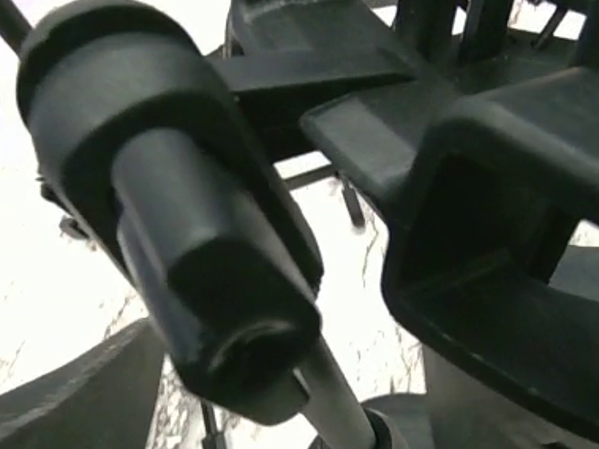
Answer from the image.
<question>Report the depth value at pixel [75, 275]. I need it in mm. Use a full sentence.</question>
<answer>The camera sees pixel [75, 275] at a depth of 395 millimeters.</answer>
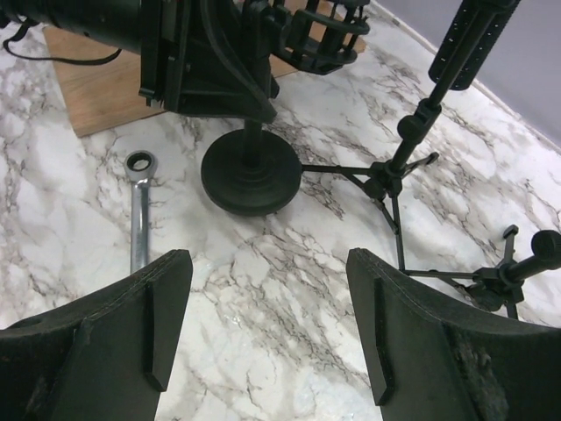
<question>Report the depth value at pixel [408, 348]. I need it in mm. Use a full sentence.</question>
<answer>The camera sees pixel [408, 348] at a depth of 82 millimeters.</answer>
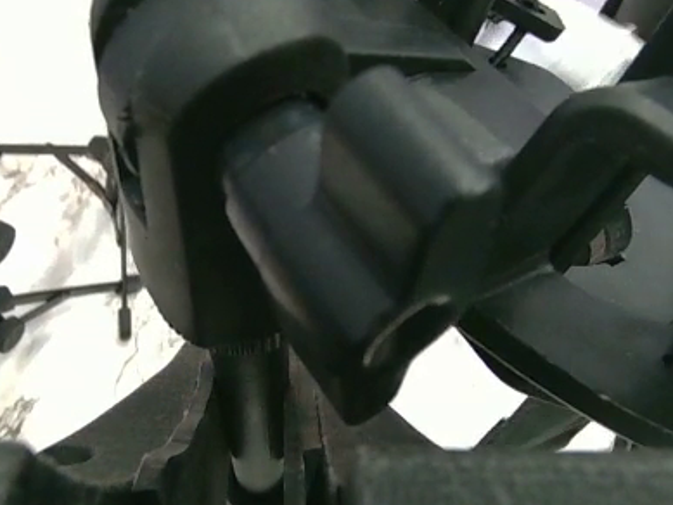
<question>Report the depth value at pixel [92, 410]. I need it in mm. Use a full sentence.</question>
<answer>The camera sees pixel [92, 410] at a depth of 426 millimeters.</answer>
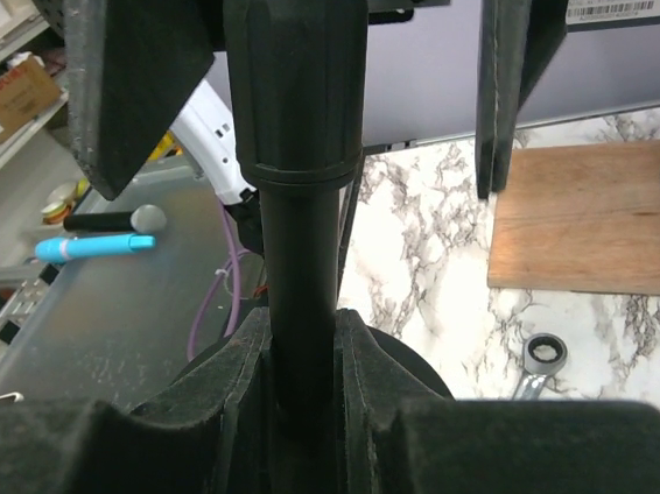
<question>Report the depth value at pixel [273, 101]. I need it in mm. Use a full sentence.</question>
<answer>The camera sees pixel [273, 101] at a depth of 77 millimeters.</answer>
